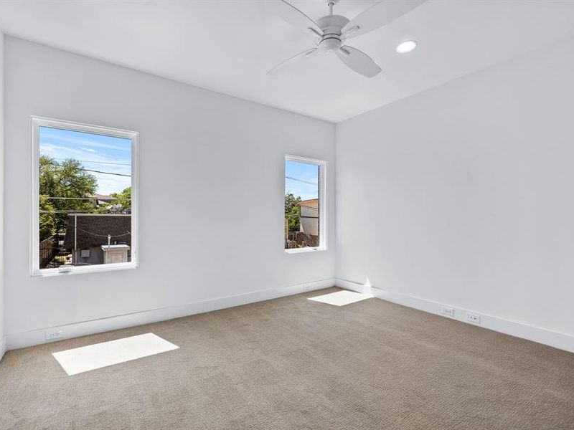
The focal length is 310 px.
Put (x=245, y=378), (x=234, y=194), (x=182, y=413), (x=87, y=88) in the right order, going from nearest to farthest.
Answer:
(x=182, y=413), (x=245, y=378), (x=87, y=88), (x=234, y=194)

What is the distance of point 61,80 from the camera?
2946 mm

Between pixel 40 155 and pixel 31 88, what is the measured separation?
613 mm

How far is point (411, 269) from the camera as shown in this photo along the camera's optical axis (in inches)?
164

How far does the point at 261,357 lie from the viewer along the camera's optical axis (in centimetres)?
266

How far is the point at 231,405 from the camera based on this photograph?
1977 mm

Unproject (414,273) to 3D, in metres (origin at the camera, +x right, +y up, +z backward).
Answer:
(1.68, -0.77, -4.13)

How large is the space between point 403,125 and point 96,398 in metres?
4.39

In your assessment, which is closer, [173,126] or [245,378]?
[245,378]

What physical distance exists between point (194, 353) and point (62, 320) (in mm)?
1388

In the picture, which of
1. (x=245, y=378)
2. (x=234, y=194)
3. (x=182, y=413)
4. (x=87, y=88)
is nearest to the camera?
(x=182, y=413)

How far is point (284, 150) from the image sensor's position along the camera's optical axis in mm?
4669

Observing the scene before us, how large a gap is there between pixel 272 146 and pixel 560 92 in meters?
3.18

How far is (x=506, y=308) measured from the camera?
329 centimetres

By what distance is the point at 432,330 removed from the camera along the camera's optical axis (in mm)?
3352

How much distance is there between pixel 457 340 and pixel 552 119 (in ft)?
7.51

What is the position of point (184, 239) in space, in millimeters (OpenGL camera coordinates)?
(-1237, -289, -3679)

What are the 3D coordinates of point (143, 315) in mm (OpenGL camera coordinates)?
(-1584, -1115, -3379)

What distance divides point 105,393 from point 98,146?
7.79 feet

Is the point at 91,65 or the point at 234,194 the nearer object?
the point at 91,65

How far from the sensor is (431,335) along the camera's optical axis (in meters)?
3.21

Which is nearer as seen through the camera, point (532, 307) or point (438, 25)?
point (438, 25)

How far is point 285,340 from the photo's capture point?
3.02 meters
